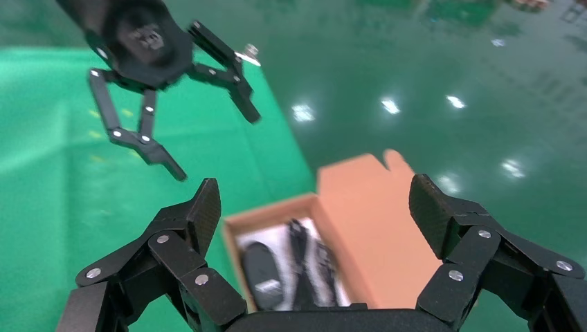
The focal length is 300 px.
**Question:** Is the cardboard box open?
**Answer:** Yes, its flap is folded back and you can see inside.

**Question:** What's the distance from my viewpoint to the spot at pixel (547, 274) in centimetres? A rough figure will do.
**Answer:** 9 centimeters

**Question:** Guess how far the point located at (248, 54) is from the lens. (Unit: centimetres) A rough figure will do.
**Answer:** 91 centimeters

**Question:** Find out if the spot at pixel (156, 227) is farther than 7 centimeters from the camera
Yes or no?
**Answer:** Yes

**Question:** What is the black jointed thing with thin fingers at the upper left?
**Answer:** It's a robotic gripper.

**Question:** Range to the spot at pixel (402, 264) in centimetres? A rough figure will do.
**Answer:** 50 centimeters

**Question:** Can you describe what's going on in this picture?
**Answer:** Two black robotic grippers are in view, one at the bottom edge and another at the upper left. Between them is an open cardboard box holding a few dark items, partly over a bright green cloth. Beyond it is a shiny green floor with lights reflecting off it.

